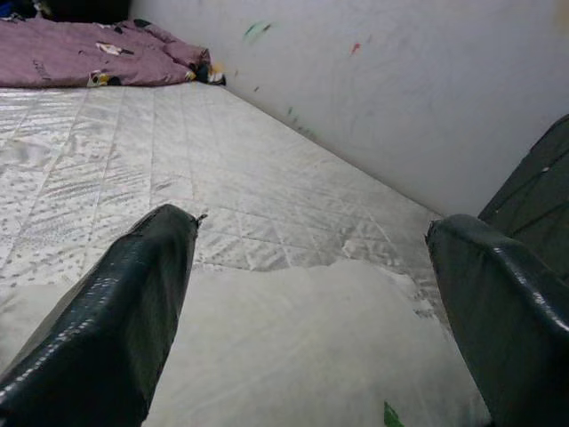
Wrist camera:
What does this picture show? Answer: It shows a robot gripper's two dark fingers over a pale quilted surface, which looks like a mattress, beside a white wall.
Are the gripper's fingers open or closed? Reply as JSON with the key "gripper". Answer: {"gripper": "open"}
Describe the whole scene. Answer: A light quilted surface, probably a mattress, stretches away beside a white wall with a few coloured marks on it. A purple patterned cloth lies at the far end, with something dark behind it. Two dark, shiny gripper fingers reach in from the bottom of the view.
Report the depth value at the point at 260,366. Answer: 35.8 cm
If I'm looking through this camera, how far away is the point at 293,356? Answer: 38.1 cm
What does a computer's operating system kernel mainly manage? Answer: Hardware resources, such as memory and the processor
